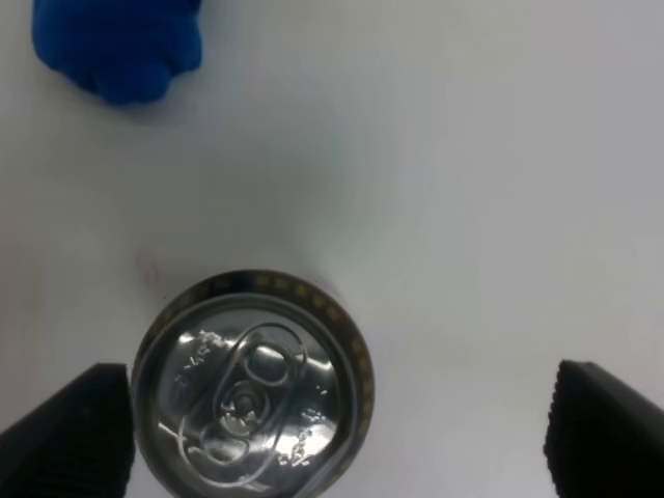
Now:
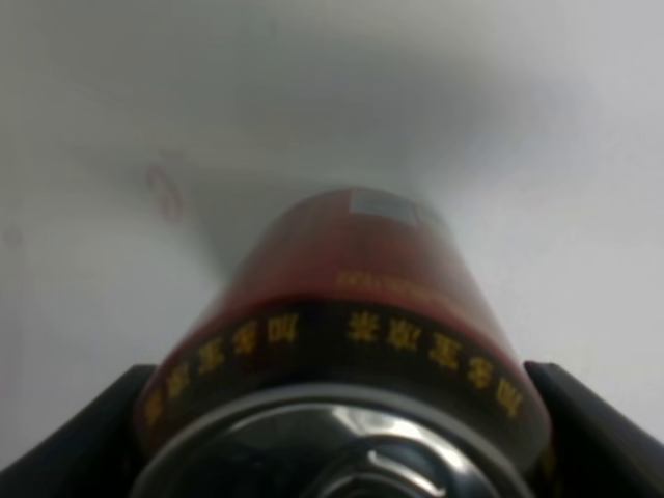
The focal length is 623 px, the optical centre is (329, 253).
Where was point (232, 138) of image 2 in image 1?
[204, 242]
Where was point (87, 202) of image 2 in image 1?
[108, 285]
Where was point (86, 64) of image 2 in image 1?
[116, 201]
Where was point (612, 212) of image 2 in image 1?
[433, 279]
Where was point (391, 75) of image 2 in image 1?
[300, 204]
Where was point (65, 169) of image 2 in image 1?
[96, 264]
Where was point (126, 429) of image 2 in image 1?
on the gripper
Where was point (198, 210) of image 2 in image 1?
[180, 287]
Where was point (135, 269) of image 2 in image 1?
[136, 328]
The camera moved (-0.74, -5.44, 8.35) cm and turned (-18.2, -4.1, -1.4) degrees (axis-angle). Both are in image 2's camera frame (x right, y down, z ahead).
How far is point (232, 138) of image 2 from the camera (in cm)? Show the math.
Same point in image 1: (204, 242)
Lens distortion: small
Corrected for the turn = (204, 242) rotated by (18.2, 4.1, 1.4) degrees = (247, 35)
Parallax in y = 35 - 138 = -103 px
Pixels from centre = 35 - 253 = -218 px
Depth = (focal length × move down - pixels from centre × move ahead) / parallax = (623 × (-5.44) - (-218) × 8.35) / (-103) = (-3389.12 - (-1820.3)) / (-103) = -1568.82 / (-103) = 15.2 cm
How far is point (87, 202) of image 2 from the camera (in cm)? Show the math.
Same point in image 1: (108, 285)
Lens distortion: small
Corrected for the turn = (108, 285) rotated by (18.2, 4.1, 1.4) degrees = (152, 80)
Parallax in y = 80 - 202 = -122 px
Pixels from centre = 80 - 253 = -173 px
Depth = (focal length × move down - pixels from centre × move ahead) / parallax = (623 × (-5.44) - (-173) × 8.35) / (-122) = (-3389.12 - (-1444.55)) / (-122) = -1944.57 / (-122) = 15.9 cm
